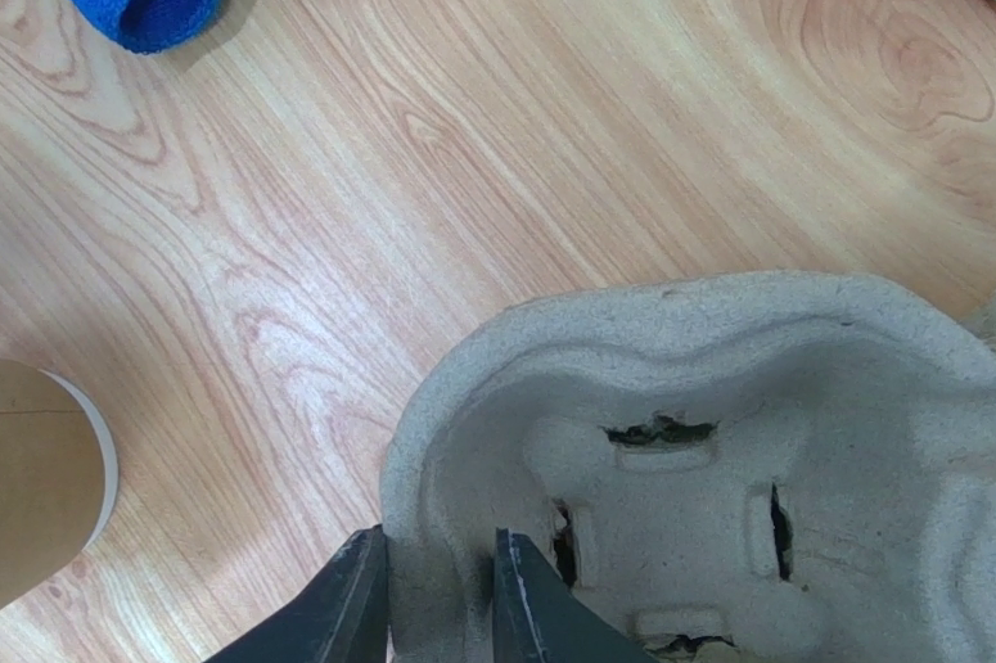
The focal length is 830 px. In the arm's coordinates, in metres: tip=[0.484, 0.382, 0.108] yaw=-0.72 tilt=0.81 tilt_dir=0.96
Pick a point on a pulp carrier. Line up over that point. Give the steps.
Pulp carrier: pixel (783, 517)
Going straight down, the gripper lands at: (433, 550)
Error right in the image: about 0.070 m
Error up in the image: about 0.003 m
Image right, in the arm's axes = (cos(yaw), sin(yaw)) = (cos(-0.72), sin(-0.72)) = (0.752, -0.659)
Image up, in the arm's axes = (-sin(yaw), cos(yaw)) = (0.659, 0.752)
Move = error right * image right + error up * image up = 0.070 * (0.752, -0.659) + 0.003 * (0.659, 0.752) = (0.055, -0.044) m
Target = tip + move = (0.484, 0.382) + (0.055, -0.044) = (0.539, 0.338) m
Length of the move = sqrt(0.055^2 + (-0.044)^2) = 0.070 m
Lined up to begin with (within 0.02 m)? 0.070 >= 0.02, so no
